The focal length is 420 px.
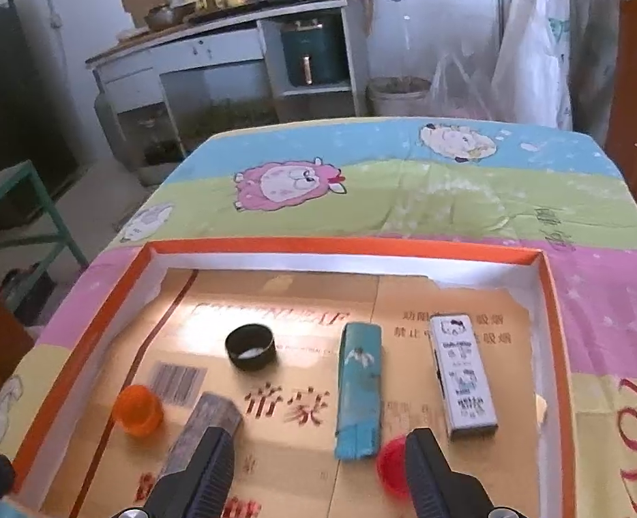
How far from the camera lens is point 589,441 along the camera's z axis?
17.6 centimetres

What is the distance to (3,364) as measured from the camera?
0.281m

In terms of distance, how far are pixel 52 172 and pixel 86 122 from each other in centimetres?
39.5

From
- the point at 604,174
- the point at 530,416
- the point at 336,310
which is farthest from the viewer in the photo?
the point at 604,174

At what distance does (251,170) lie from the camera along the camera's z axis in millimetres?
474

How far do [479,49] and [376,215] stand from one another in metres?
1.769

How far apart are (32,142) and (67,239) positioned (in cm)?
125.1

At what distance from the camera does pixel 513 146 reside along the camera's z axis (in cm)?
44.0

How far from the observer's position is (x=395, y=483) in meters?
0.175

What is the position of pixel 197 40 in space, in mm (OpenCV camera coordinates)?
(-478, -899, 1494)

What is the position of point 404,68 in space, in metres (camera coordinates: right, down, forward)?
(0.395, -0.915, 1.830)

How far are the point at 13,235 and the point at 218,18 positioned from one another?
5.575ft

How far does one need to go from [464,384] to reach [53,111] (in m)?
2.999

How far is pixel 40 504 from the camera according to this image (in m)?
0.188

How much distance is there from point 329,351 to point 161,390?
109mm

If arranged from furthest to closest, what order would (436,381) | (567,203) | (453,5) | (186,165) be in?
(453,5) > (186,165) > (567,203) > (436,381)

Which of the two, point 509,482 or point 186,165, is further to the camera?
point 186,165

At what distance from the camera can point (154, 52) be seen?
155.7 cm

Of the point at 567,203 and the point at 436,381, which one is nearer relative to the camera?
the point at 436,381

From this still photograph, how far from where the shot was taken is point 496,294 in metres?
0.261

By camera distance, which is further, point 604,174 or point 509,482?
point 604,174

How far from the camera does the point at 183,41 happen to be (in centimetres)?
150.3

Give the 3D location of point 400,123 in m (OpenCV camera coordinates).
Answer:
(0.104, -0.177, 0.517)
